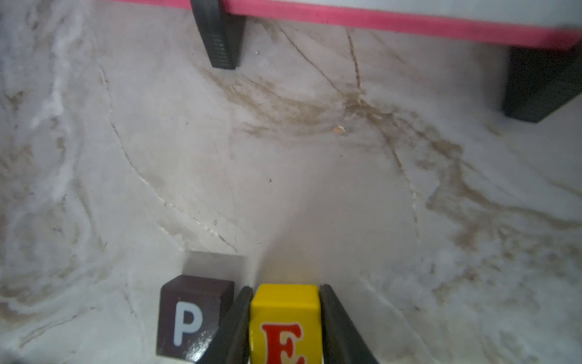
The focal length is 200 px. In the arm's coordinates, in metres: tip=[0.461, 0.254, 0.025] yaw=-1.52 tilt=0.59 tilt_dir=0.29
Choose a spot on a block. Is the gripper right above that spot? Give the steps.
Block: at (285, 307)
Going straight down, the gripper lands at: (288, 297)
Gap right in the picture ≈ 0.001 m
Gap up in the picture ≈ 0.004 m
Picture right, in the arm's axes = (cos(yaw), sin(yaw)) = (cos(-1.52), sin(-1.52)) = (0.051, -0.999)
Picture up, in the arm's axes = (-sin(yaw), cos(yaw)) = (0.999, 0.051)
Move = gap right × picture right + gap up × picture up = 0.001 × (0.051, -0.999) + 0.004 × (0.999, 0.051) = (0.004, -0.001) m
New position = tip + move = (0.461, 0.254) + (0.004, -0.001) = (0.465, 0.253) m
Length of the move = √(0.004² + (-0.001)²) = 0.004 m
Lined up (within 0.02 m)? 0.004 < 0.02, so yes
